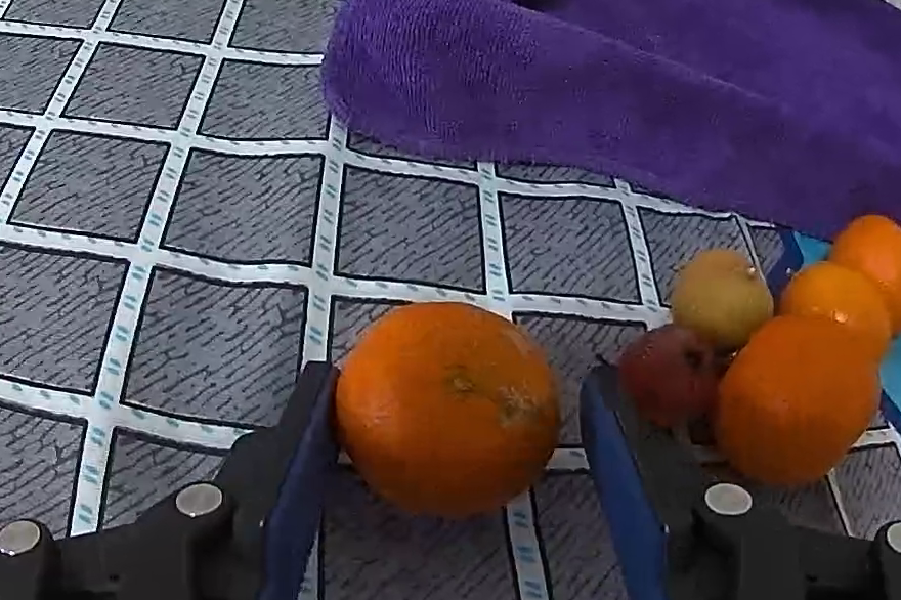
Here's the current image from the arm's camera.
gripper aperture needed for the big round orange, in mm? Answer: 39
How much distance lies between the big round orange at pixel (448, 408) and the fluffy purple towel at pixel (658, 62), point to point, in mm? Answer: 114
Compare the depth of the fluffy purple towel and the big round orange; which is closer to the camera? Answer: big round orange
